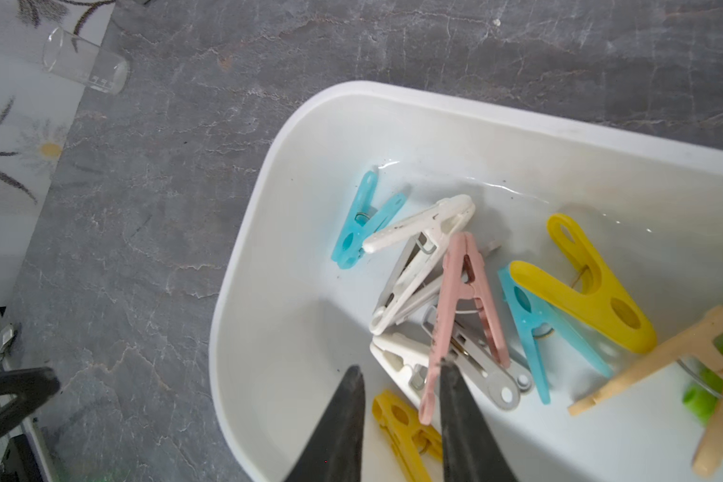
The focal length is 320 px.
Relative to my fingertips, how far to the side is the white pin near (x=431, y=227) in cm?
1.7 cm to the right.
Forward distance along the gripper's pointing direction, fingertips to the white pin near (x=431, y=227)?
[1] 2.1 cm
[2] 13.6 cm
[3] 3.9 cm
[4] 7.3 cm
4
